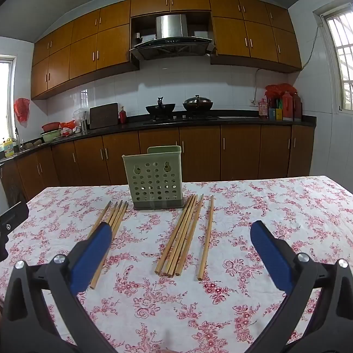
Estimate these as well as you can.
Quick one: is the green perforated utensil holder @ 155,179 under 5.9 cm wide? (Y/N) N.
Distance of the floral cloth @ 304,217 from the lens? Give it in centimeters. 31.8 cm.
